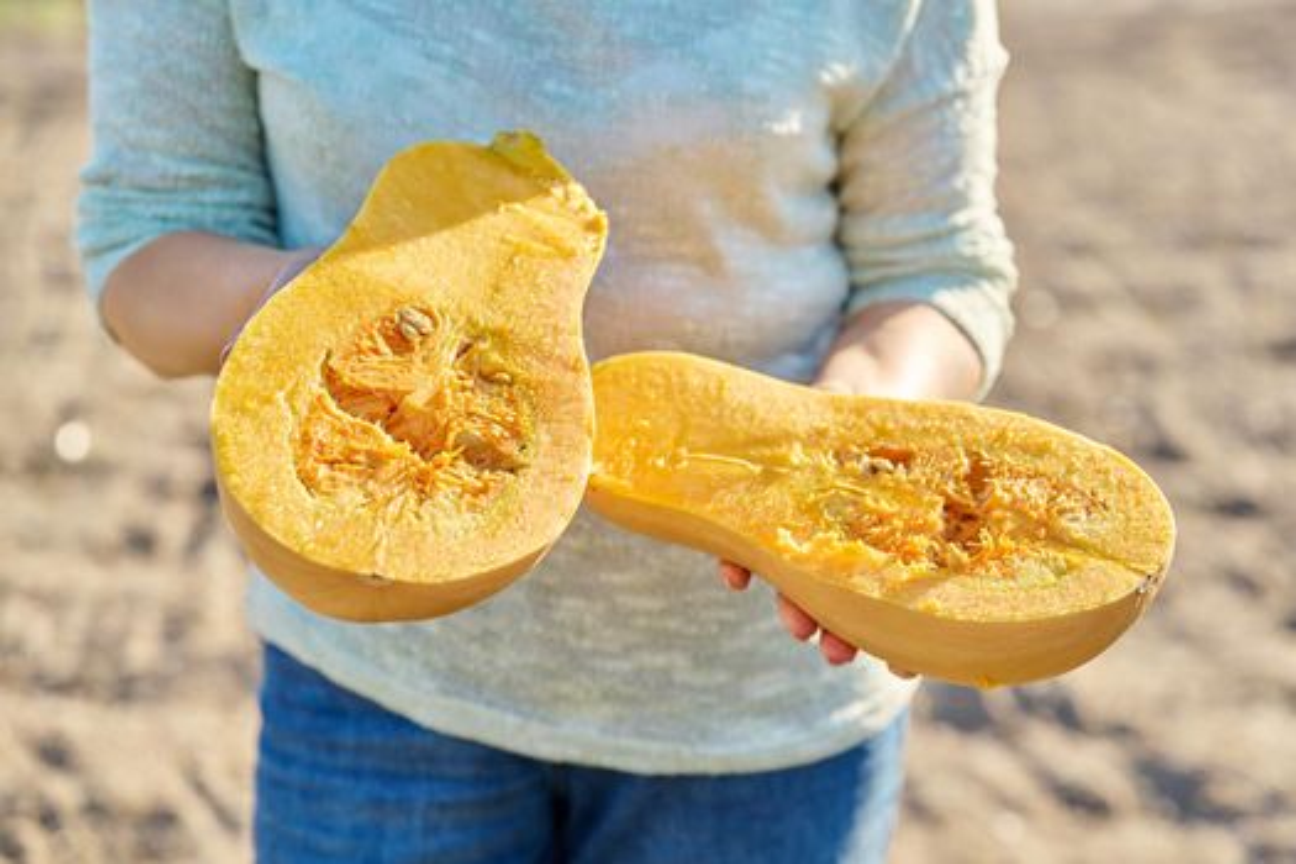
the camera and the sweater cuff @ (956, 307) less than 400 centimetres apart? (yes/no)
Yes.
the camera and the pumpkin half @ (887, 512) less than 70 centimetres apart? (yes/no)
No.
the camera and point (346, 58) less than 65 centimetres apart? (yes/no)
No.
the camera and point (443, 334) less than 70 centimetres apart? (yes/no)
No.
